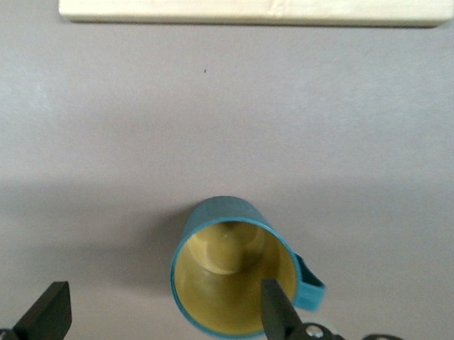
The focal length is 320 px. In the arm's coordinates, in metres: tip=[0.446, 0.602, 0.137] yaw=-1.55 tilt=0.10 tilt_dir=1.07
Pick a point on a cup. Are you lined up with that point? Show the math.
Cup: at (230, 249)
Where the gripper would land: (176, 257)
Error right in the picture ≈ 0.038 m
Error up in the picture ≈ -0.023 m (as if seen from straight overhead; perspective puts the point's pixel above the landing spot)
Picture right, in the arm's axes = (cos(yaw), sin(yaw)) = (cos(-1.55), sin(-1.55)) = (0.021, -1.000)
Picture up, in the arm's axes = (-sin(yaw), cos(yaw)) = (1.000, 0.021)
Move = error right × picture right + error up × picture up = 0.038 × (0.021, -1.000) + (-0.023) × (1.000, 0.021) = (-0.022, -0.038) m
New position = tip + move = (0.446, 0.602) + (-0.022, -0.038) = (0.424, 0.564) m
Distance to move = √((-0.022)² + (-0.038)²) = 0.044 m
Lined up (within 0.02 m)? 0.044 ≥ 0.02, so no
